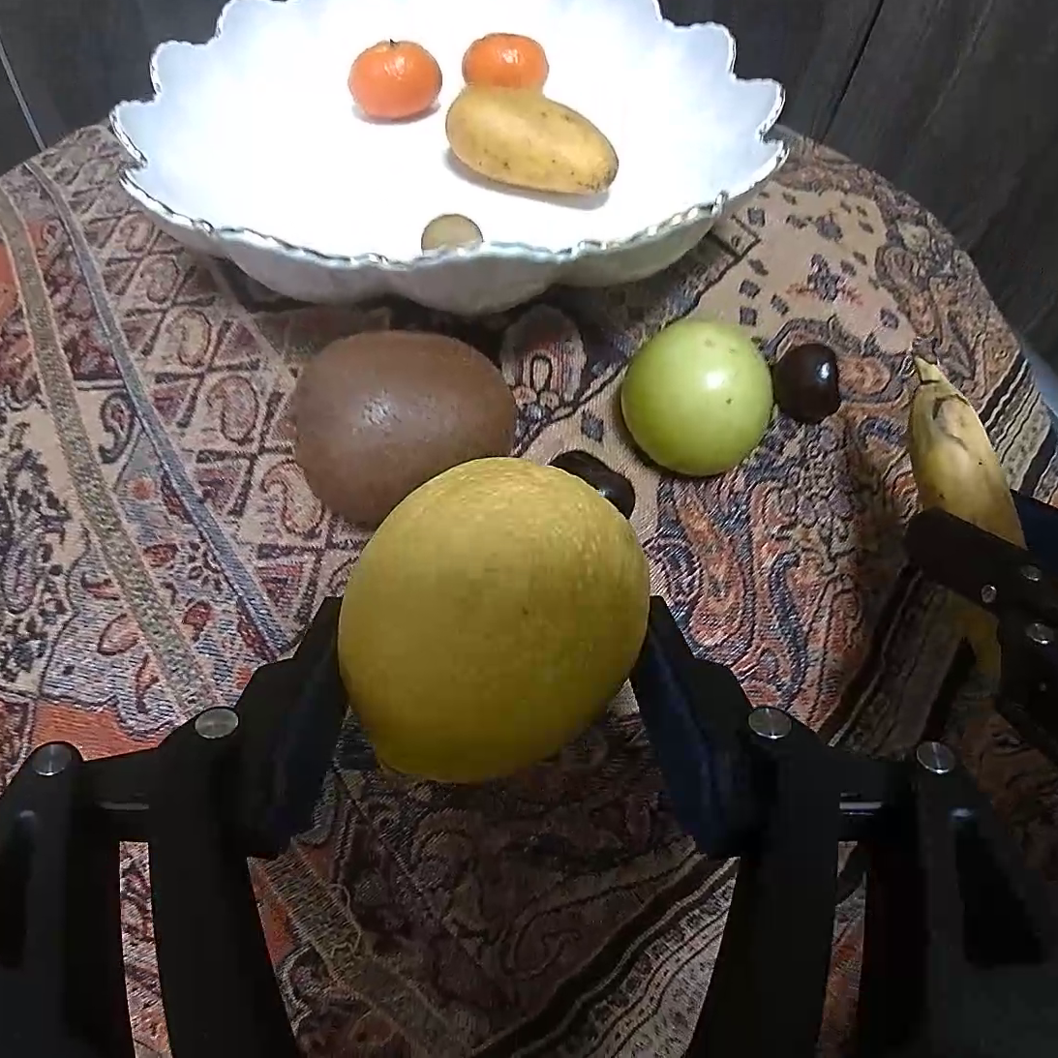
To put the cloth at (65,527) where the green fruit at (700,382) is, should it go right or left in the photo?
right
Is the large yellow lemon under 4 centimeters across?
no
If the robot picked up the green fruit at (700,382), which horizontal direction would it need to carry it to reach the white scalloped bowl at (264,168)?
left
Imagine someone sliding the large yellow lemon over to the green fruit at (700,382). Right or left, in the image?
right
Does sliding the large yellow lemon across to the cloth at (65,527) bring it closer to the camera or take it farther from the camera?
farther
